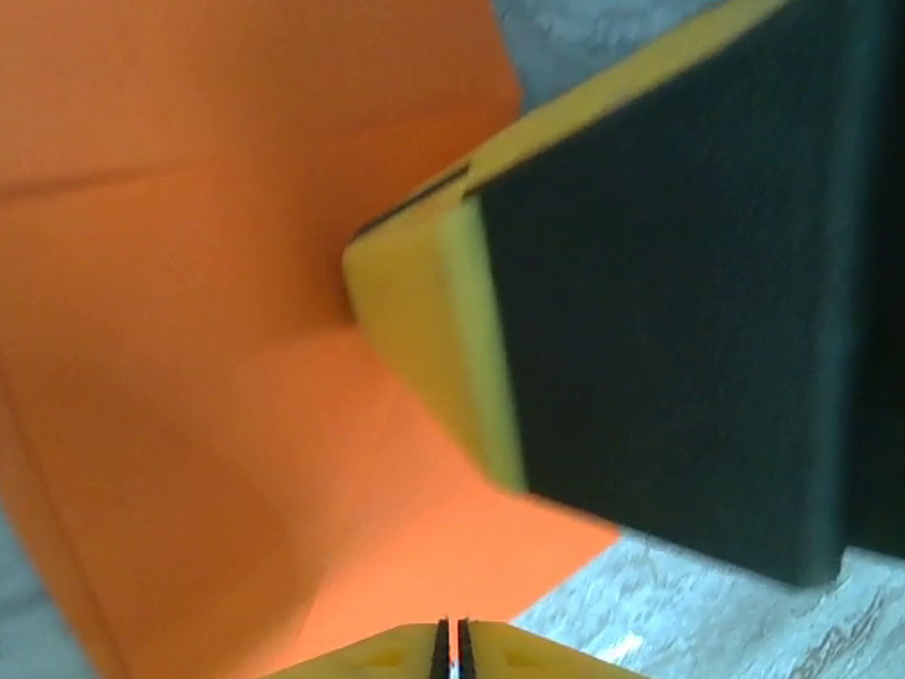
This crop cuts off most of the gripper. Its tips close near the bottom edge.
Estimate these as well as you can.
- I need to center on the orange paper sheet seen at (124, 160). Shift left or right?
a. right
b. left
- b
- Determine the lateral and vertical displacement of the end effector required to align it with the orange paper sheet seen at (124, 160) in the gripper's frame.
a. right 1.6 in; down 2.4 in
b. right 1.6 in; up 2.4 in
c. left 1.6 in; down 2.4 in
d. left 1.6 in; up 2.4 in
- d
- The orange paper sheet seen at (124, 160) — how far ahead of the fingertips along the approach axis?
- 0.9 in
